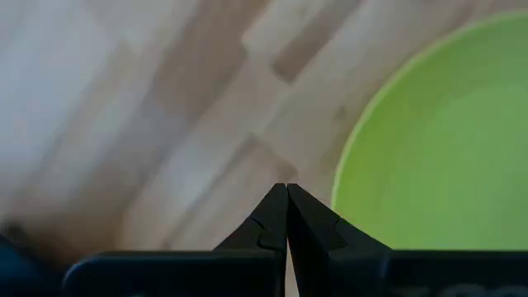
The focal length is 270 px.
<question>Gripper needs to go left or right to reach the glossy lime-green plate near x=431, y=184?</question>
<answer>Right.</answer>
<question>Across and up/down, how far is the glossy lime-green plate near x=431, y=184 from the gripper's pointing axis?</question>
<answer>Right: 117 mm and down: 38 mm.</answer>
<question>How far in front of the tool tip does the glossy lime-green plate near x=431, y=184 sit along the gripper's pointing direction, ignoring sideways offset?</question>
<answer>87 mm.</answer>
